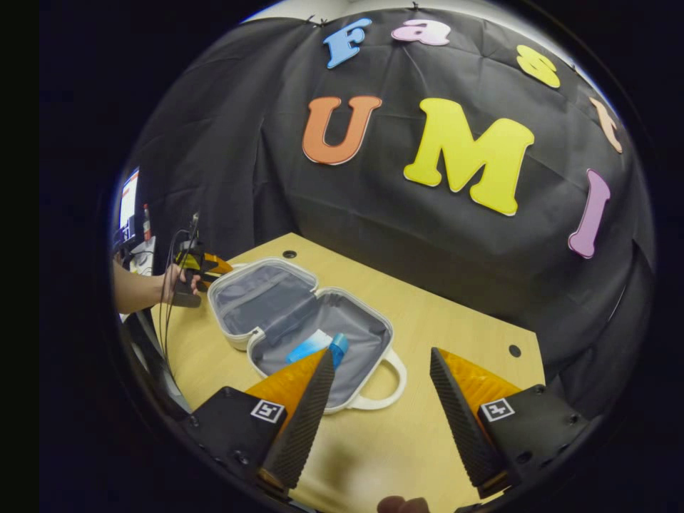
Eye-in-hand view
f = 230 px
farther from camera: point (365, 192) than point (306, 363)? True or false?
True.
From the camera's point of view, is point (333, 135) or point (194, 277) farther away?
Point (333, 135).
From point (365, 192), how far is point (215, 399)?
77.0 centimetres.
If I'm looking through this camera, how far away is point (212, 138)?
70.5 centimetres.
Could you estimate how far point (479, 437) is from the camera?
4.8 centimetres.
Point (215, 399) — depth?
7.3 centimetres.
